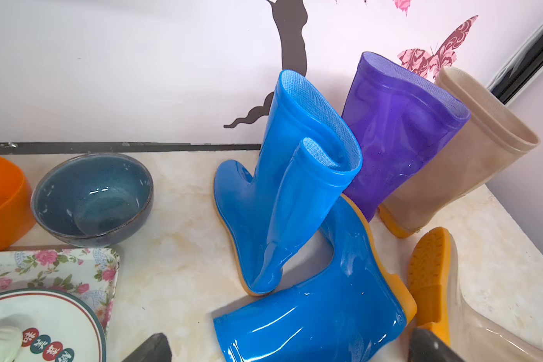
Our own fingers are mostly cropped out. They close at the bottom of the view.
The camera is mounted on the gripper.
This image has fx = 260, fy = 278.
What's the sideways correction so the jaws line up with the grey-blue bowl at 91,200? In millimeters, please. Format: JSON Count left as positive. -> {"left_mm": 296}
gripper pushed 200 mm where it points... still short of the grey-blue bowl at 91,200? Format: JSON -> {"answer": true}
